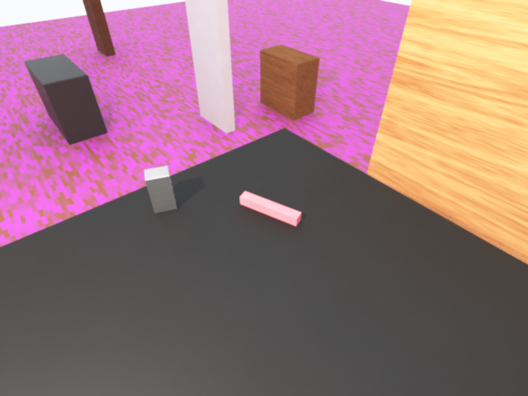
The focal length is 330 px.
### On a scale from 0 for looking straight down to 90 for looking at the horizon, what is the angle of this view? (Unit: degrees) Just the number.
49

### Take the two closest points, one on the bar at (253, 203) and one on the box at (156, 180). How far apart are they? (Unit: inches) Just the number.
3.2

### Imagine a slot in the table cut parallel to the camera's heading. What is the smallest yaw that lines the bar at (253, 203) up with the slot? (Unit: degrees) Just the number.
60

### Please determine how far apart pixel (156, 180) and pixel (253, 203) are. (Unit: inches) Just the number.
4.8

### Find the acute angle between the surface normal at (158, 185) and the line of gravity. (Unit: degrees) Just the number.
90

